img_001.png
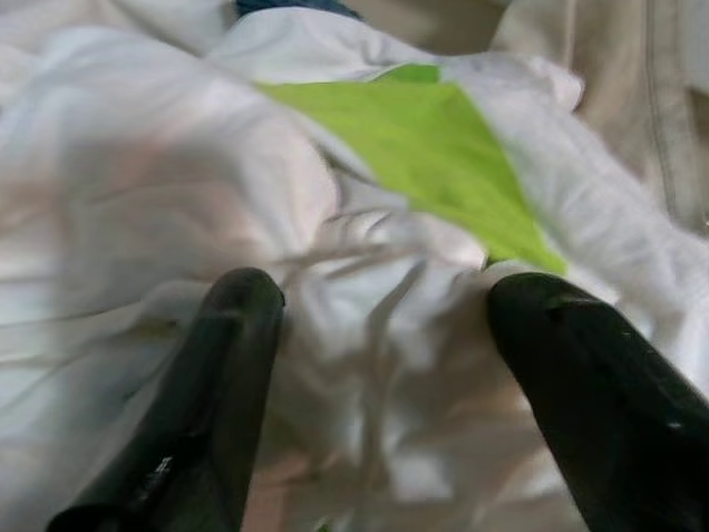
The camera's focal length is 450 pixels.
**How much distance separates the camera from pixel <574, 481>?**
0.074 metres

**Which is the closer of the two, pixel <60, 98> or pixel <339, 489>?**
pixel <339, 489>

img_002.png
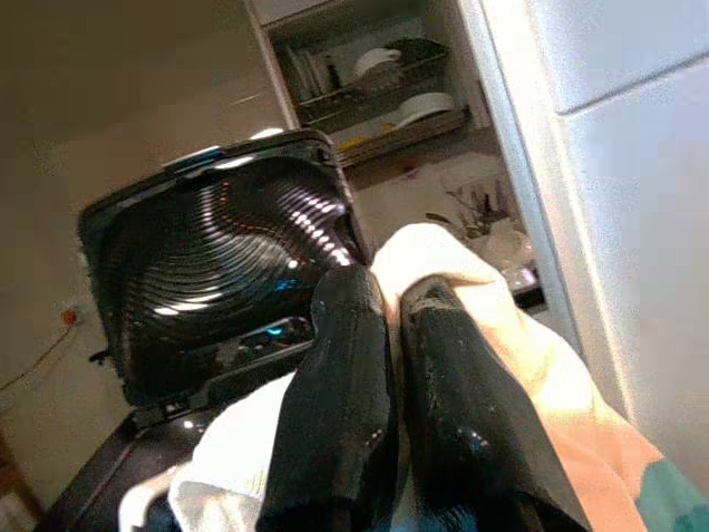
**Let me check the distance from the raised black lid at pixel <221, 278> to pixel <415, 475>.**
0.773 metres

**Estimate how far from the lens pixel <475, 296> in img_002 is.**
0.097 metres

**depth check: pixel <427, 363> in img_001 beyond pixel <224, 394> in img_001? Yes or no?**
yes

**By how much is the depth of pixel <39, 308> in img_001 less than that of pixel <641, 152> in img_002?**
0.130 metres

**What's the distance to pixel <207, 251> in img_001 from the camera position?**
0.114 metres

